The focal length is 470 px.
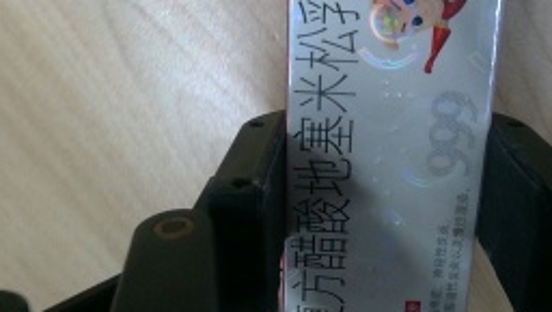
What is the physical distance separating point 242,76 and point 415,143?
0.053 m

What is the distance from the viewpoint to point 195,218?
7.3 cm

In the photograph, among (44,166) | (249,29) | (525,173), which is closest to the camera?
(525,173)

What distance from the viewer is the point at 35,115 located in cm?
13.2

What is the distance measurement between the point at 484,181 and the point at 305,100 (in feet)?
0.122

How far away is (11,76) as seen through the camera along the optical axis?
129 mm

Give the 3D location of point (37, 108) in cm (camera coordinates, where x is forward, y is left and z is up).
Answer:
(13.1, 6.2, 1.3)

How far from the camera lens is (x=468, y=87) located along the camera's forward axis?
79 mm

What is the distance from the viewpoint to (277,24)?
11.5 centimetres

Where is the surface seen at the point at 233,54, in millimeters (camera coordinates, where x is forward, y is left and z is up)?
(119, 10, 26)

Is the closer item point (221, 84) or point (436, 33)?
point (436, 33)

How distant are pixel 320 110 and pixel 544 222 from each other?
0.041m

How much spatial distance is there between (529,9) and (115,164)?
0.114m

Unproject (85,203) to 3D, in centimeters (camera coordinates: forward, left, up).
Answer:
(13.9, 5.2, -1.3)

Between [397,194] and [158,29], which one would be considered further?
[158,29]

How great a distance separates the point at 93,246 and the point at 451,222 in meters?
0.103

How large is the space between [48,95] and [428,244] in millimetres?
102

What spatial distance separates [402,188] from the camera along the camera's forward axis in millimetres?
86

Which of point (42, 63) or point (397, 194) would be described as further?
point (42, 63)

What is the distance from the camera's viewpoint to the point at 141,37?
12.1 cm

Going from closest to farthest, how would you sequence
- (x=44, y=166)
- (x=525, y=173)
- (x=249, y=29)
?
(x=525, y=173) < (x=249, y=29) < (x=44, y=166)

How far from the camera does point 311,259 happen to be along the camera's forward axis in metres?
0.093

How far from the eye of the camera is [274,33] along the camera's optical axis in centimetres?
11.6
